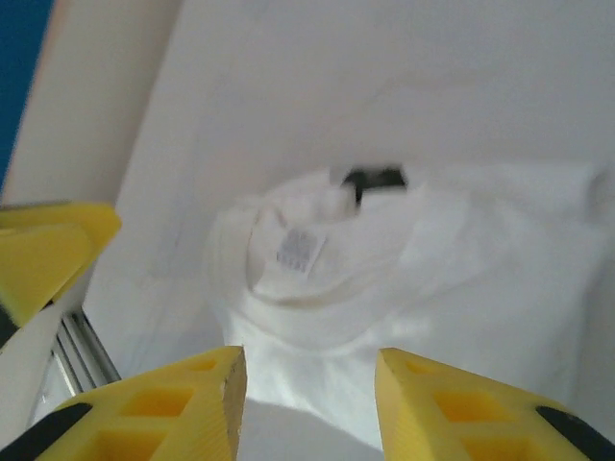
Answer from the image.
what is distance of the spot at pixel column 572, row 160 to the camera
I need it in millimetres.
197
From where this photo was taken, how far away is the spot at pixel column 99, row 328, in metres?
0.540
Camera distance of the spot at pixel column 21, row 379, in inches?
24.6
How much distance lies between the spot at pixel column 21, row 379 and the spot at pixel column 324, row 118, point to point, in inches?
26.5
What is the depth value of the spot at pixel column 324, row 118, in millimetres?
317
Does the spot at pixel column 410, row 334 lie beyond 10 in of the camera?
nope
